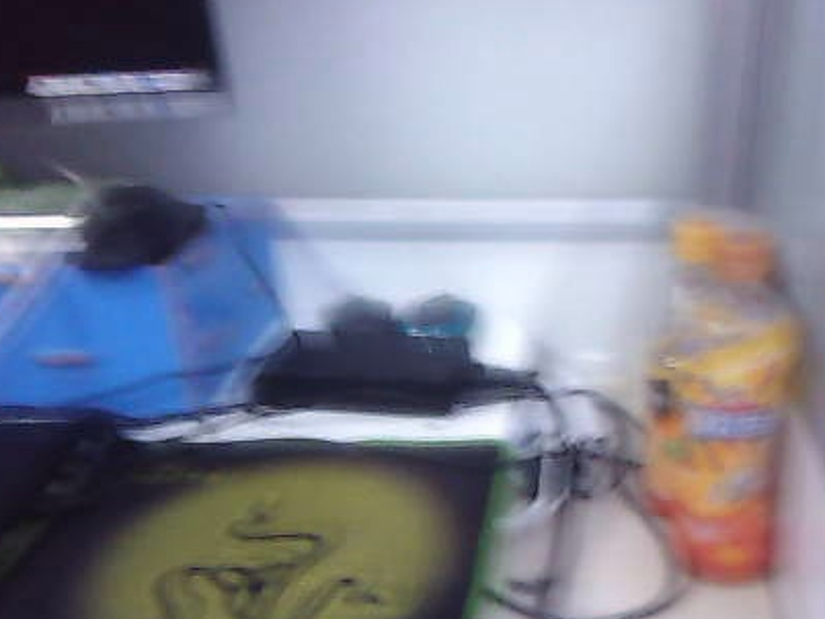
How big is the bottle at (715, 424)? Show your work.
Real size ~ 23.3 cm
Endpoints: (698, 576), (740, 218)
Apparent size = sqrt((740 - 698)**2 + (576 - 218)**2) = 360 px
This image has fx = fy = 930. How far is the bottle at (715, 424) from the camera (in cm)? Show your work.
Distance from the camera = focal length * real size / apparent size = 930 * 23.3 / 360 = 60.2 cm
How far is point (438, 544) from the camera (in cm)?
54.1
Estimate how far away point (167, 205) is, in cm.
68.1
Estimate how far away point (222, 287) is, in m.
0.701
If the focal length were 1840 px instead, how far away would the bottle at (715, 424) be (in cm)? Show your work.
Distance from the camera = focal length * real size / apparent size = 1840 * 23.3 / 360 = 119.1 cm
